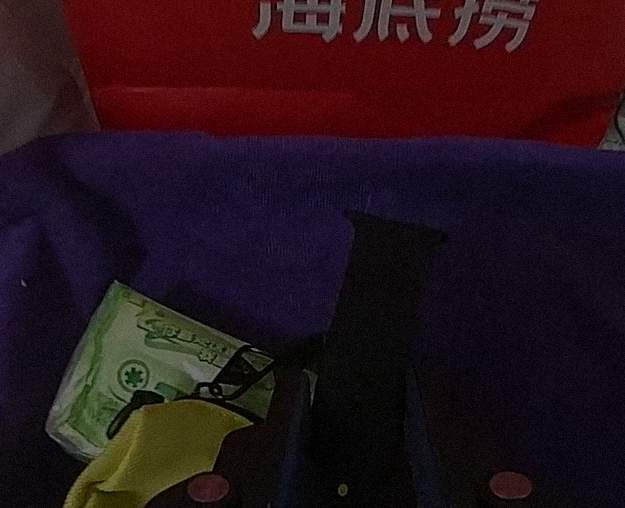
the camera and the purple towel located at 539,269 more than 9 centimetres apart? Yes
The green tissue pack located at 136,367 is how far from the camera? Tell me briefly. Estimated at 14.9 centimetres.
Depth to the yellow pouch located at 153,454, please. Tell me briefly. Approximately 11.5 centimetres.
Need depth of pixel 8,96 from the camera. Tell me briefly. About 17.6 centimetres.
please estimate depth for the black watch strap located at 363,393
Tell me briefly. Depth: 11.9 centimetres.
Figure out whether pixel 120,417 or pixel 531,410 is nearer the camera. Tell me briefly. Pixel 120,417 is in front.
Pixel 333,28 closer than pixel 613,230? Yes
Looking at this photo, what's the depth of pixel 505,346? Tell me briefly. Somewhere near 19.3 centimetres.
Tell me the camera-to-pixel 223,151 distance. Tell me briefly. 19.4 centimetres or so.
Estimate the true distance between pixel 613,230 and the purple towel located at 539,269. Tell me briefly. Close to 4.6 centimetres.
